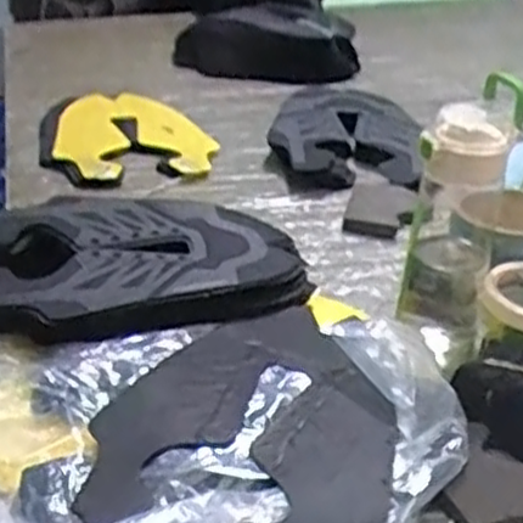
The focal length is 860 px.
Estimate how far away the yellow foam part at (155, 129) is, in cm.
120.8
